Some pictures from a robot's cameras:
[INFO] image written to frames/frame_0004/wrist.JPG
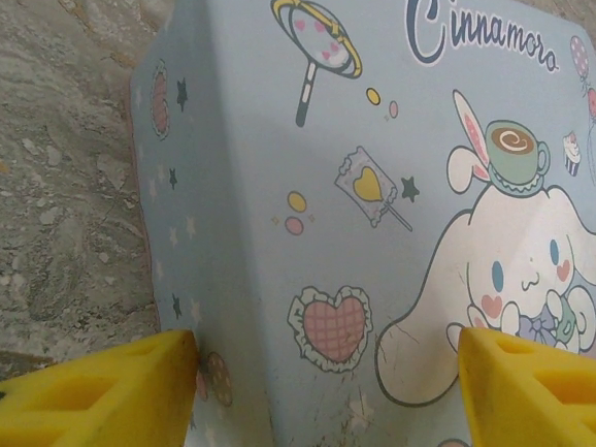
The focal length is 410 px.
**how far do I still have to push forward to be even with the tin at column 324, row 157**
0.7 cm

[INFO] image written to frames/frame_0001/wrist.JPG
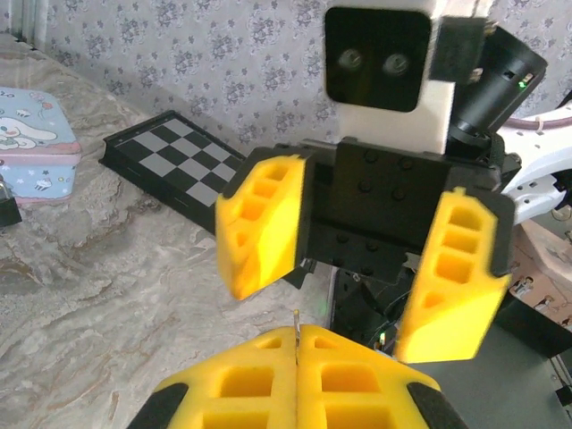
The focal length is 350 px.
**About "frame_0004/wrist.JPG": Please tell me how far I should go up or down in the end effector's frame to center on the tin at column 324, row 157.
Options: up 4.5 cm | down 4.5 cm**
up 4.5 cm

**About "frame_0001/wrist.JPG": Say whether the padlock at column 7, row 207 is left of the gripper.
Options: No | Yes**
Yes

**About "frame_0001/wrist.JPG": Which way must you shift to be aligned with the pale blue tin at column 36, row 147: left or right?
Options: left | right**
left

